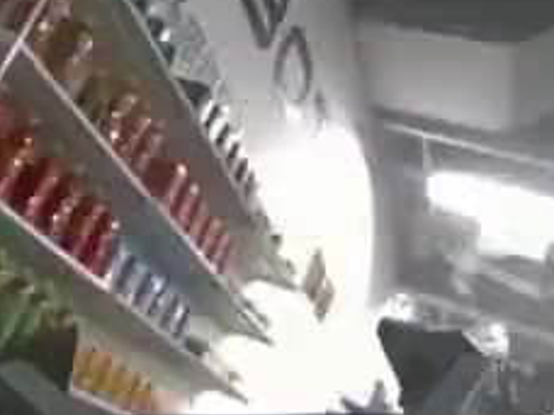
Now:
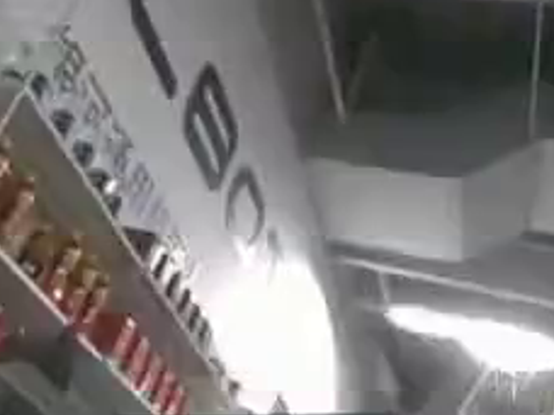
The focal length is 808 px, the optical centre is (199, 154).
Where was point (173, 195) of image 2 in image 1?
[224, 49]
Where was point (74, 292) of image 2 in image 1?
[129, 137]
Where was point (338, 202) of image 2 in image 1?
[386, 67]
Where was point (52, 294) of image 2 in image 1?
[108, 136]
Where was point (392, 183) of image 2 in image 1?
[444, 48]
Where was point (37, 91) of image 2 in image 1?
out of view
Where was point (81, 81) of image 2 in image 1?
out of view
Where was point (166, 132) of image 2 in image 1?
out of view
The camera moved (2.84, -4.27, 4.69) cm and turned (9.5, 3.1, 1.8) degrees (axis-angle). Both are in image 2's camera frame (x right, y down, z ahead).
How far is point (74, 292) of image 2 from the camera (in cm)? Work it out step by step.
Same point in image 1: (129, 137)
Lens distortion: small
Corrected for the turn = (129, 137) rotated by (-9.5, -3.1, -1.8) degrees = (85, 275)
Parallax in y = 275 - 292 = -17 px
Pixels from centre = 275 - 154 = 121 px
Depth = (focal length × move down - pixels from centre × move ahead) / parallax = (808 × (-4.27) - 121 × 4.69) / (-17) = (-3450.16 - 567.49) / (-17) = -4017.65 / (-17) = 236.3 cm
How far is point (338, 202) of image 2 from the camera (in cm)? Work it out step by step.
Same point in image 1: (386, 67)
Lens distortion: small
Corrected for the turn = (386, 67) rotated by (-9.5, -3.1, -1.8) degrees = (339, 197)
Parallax in y = 197 - 202 = -5 px, too small to triangulate
Estimated depth ≈ 595.9 cm
